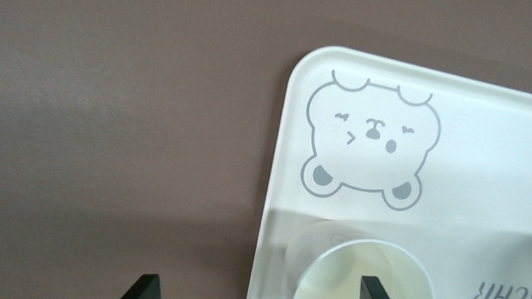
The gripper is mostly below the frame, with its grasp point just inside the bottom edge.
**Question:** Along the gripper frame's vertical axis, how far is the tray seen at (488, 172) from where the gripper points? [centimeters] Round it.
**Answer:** Go 5 cm up.

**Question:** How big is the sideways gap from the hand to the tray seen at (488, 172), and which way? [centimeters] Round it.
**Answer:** From here, 17 cm to the right.

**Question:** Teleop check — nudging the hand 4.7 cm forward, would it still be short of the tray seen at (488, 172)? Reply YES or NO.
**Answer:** YES.

